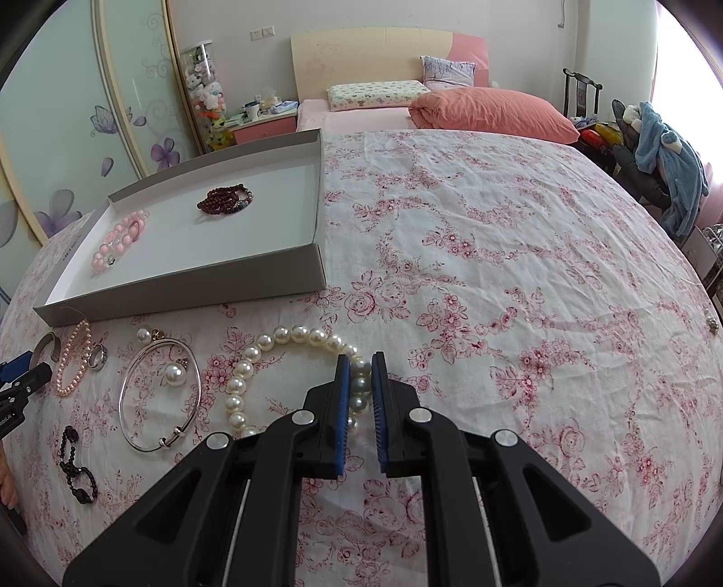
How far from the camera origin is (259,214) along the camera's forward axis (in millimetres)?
216

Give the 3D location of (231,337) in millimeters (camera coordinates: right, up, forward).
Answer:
(-73, -25, 144)

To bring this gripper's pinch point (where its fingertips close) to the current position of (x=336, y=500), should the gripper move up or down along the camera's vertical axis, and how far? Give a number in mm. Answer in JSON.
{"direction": "down", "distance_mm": 48}

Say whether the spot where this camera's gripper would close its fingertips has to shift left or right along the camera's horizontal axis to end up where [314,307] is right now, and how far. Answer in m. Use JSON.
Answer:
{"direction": "left", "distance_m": 0.027}

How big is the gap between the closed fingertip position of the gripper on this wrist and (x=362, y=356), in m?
0.007

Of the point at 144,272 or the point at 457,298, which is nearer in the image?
the point at 457,298

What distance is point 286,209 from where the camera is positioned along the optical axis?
0.710 feet

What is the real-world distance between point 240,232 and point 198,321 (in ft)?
0.272

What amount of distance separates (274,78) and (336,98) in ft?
2.097

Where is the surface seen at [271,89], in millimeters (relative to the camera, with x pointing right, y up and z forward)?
(-654, 1496, 1566)

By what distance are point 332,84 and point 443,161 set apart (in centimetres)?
191.1

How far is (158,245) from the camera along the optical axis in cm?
20.8

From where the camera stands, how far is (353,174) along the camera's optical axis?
252 mm

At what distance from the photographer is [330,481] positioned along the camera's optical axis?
9.5cm

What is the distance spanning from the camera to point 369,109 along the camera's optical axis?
137.4 centimetres

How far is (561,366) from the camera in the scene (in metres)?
0.117

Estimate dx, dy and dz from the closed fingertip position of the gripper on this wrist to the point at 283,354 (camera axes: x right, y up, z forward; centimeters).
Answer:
(-4.0, 0.5, 0.6)

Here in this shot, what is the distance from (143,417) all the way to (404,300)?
0.167 meters

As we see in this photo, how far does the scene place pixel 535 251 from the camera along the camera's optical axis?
17.2 centimetres

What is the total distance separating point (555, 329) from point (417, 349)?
84 mm

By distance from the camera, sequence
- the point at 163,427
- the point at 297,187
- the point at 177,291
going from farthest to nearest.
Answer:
the point at 297,187, the point at 177,291, the point at 163,427

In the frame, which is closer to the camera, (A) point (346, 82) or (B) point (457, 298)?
(B) point (457, 298)

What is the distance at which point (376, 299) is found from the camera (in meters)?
0.154

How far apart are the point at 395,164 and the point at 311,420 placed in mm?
255

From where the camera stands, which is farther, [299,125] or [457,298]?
[299,125]

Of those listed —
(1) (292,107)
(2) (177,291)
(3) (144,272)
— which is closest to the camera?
(2) (177,291)

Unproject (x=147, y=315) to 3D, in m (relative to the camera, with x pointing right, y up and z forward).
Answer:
(-0.153, -0.016, 0.157)
